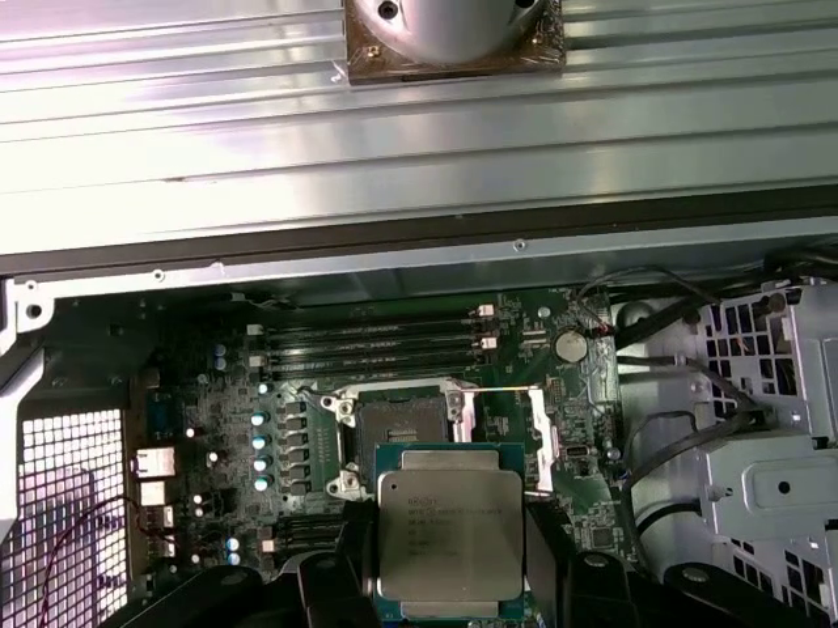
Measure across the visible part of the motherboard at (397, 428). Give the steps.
Real size ≈ 30.2 cm
Edges: (144, 444), (619, 414)
Size in pixels = √((619 − 144)² + (444 − 414)²) = 476 px
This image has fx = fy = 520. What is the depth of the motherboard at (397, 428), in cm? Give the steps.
Depth = focal length × real size ÷ size in pixels = 520 × 30.2 ÷ 476 = 33.0 cm
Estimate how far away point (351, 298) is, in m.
0.342
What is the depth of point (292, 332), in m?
0.341
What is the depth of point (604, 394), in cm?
33.5
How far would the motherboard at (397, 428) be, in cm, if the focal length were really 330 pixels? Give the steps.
Depth = focal length × real size ÷ size in pixels = 330 × 30.2 ÷ 476 = 20.9 cm
